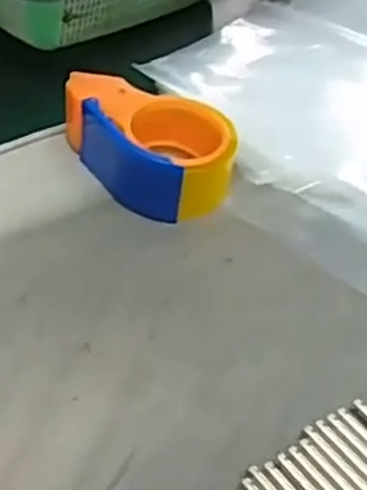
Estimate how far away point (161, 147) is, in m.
0.543
